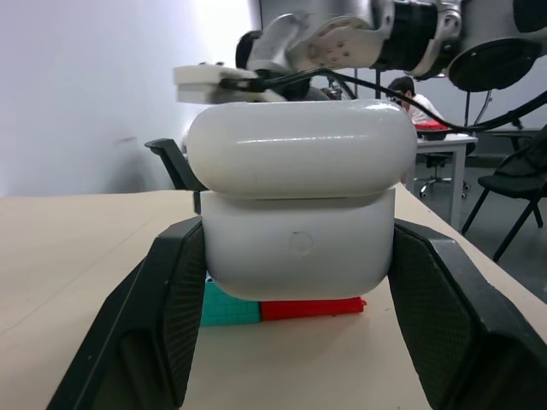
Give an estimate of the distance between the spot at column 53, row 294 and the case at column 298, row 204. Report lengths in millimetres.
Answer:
322 mm.
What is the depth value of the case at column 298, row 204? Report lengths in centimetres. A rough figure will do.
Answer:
8 cm.
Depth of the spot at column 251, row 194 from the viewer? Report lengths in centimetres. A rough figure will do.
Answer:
8 cm.
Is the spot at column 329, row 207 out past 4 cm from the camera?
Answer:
Yes.
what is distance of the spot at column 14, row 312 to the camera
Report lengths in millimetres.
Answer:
285 mm.
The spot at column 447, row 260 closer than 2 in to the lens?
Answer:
No.
